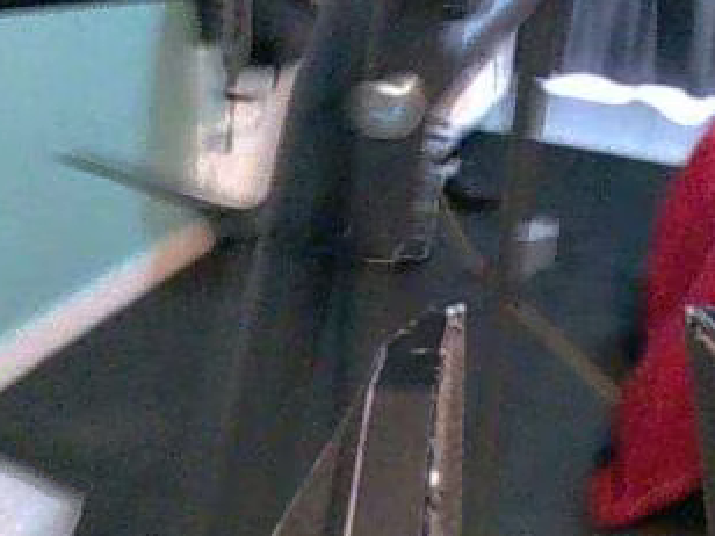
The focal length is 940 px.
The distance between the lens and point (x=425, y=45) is 0.154 m.
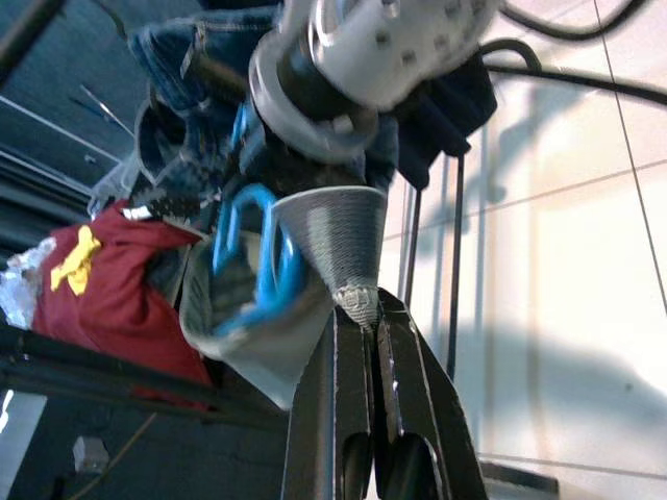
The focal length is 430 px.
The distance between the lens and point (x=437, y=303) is 1.002 m.
